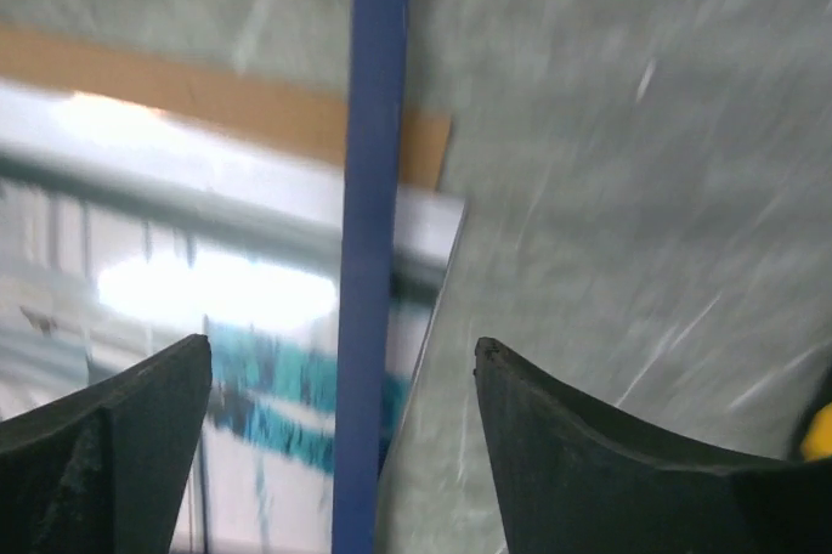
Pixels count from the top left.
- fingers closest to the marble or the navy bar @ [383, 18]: The navy bar
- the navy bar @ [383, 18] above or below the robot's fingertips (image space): Above
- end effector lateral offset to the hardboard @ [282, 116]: 3.0 centimeters to the left
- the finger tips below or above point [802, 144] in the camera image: Below
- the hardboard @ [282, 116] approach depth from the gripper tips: 12.3 centimeters
